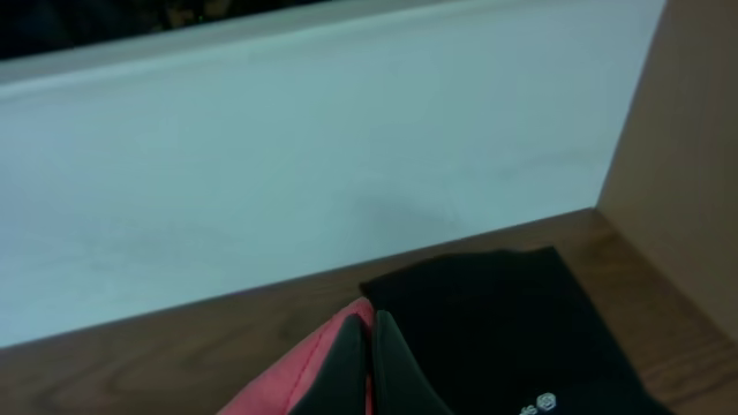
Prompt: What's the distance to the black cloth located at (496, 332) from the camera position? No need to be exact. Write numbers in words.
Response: four hundred ninety-four millimetres

